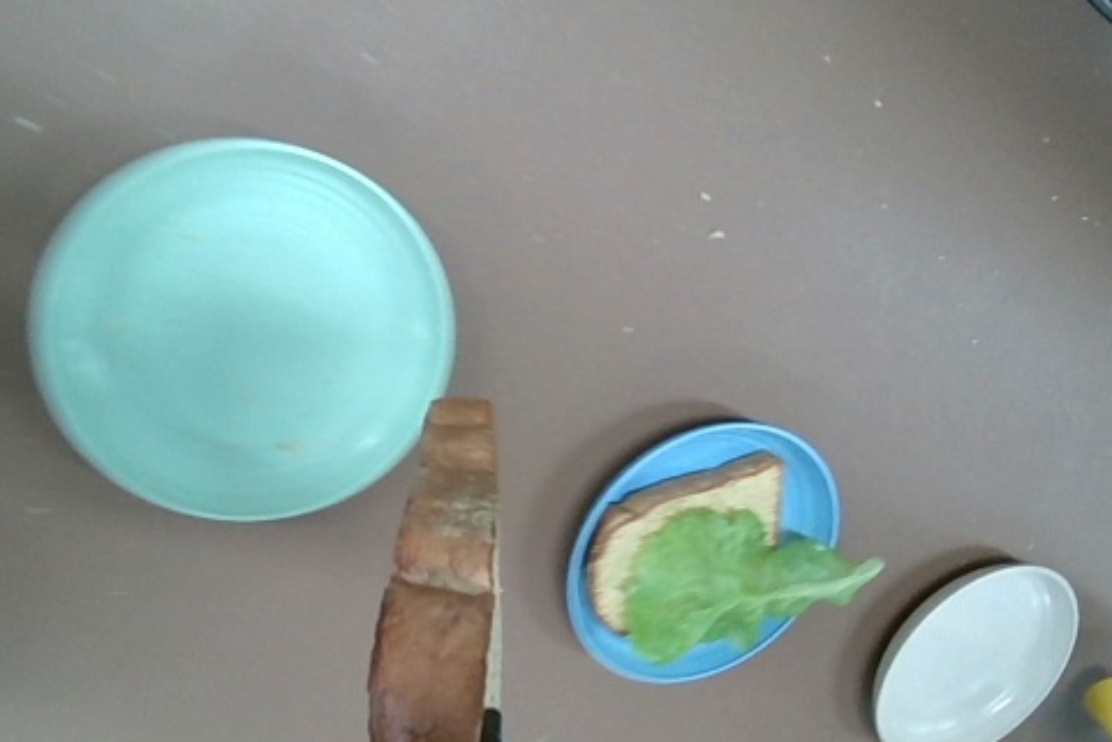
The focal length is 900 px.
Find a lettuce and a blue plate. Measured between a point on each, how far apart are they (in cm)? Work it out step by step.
Lettuce: at (708, 579), depth ≈ 58.1 cm
Blue plate: at (241, 313), depth ≈ 45.5 cm
Difference across the image ≈ 31.0 cm
Depth difference = 58.1 − 45.5 = 12.6 cm
Straight-line distance = √(difference across the image² + depth difference²) = √(31.0² + 12.6²) = 33.5 cm
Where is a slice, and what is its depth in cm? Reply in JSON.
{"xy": [750, 481], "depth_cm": 58.6}
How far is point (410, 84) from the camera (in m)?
0.441
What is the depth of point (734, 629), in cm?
60.9
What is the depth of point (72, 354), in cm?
42.8
